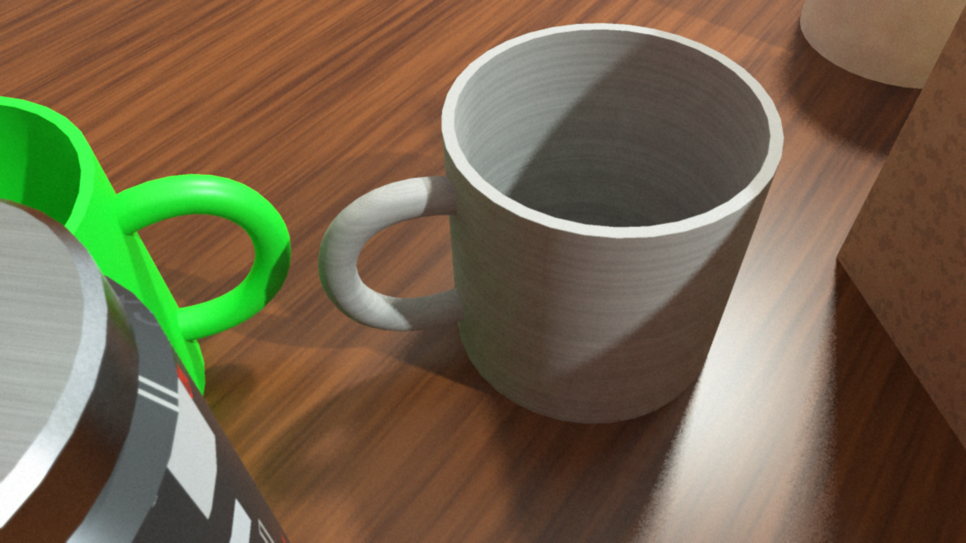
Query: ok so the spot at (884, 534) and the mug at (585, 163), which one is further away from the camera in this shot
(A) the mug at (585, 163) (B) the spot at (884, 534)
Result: (A) the mug at (585, 163)
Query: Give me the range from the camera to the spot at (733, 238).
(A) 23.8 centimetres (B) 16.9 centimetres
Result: (B) 16.9 centimetres
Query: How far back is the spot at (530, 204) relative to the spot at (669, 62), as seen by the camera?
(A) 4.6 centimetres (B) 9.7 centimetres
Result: (A) 4.6 centimetres
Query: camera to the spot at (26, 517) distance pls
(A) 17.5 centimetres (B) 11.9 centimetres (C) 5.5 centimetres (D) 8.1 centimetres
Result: (D) 8.1 centimetres
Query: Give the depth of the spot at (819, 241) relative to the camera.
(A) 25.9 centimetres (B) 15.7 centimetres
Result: (A) 25.9 centimetres
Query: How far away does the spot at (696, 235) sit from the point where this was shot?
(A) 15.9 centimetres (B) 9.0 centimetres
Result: (A) 15.9 centimetres
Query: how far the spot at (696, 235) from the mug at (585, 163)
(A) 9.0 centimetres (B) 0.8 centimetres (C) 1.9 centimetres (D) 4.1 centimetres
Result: (A) 9.0 centimetres
